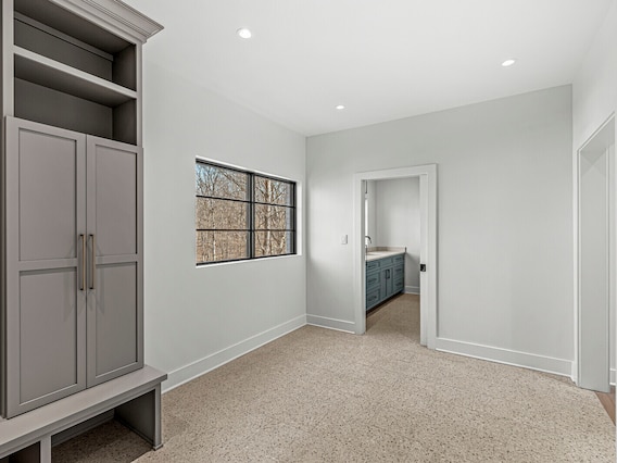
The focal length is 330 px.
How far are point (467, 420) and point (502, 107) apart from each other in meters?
2.95

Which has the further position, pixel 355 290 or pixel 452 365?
pixel 355 290

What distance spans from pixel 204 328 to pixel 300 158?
2.61 meters

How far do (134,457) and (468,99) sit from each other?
4134 mm

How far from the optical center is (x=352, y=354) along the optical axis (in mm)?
3616

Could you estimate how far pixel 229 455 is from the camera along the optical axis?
6.46 ft

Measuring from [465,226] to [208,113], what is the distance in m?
2.93

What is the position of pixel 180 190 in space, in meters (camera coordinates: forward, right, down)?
(2.90, -1.13, -0.36)

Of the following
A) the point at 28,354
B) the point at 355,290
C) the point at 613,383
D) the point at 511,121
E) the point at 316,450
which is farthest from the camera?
the point at 355,290

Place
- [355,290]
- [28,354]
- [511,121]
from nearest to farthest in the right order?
[28,354], [511,121], [355,290]

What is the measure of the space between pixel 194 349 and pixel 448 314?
8.89ft

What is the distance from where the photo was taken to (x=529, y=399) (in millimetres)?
2720

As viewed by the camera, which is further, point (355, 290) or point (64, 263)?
point (355, 290)

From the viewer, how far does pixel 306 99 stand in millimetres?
3459

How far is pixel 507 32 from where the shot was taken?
2.35 metres

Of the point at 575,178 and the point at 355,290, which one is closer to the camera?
the point at 575,178

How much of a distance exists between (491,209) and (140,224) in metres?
3.32

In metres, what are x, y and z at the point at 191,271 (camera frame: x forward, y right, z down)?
(3.01, -1.07, 0.36)

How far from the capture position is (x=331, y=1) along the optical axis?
6.56 ft

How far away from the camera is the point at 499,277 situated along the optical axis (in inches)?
138

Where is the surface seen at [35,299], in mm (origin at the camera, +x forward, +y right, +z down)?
(1646, -1396, 347)

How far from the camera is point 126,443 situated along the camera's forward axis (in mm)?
2072

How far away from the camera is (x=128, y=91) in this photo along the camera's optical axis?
208cm
